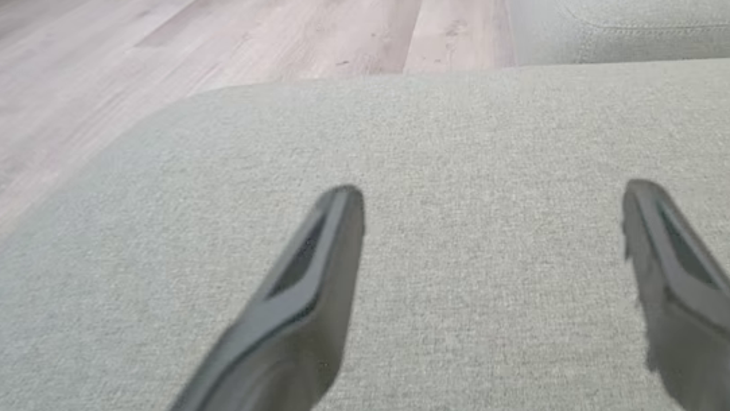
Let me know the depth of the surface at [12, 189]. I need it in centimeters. 124.0 cm.
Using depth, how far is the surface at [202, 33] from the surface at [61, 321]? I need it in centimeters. 166.0 cm.
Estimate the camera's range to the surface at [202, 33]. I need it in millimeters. 1877 mm.
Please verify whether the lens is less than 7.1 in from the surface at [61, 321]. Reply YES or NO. NO.
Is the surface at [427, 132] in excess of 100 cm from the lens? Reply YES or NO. NO.
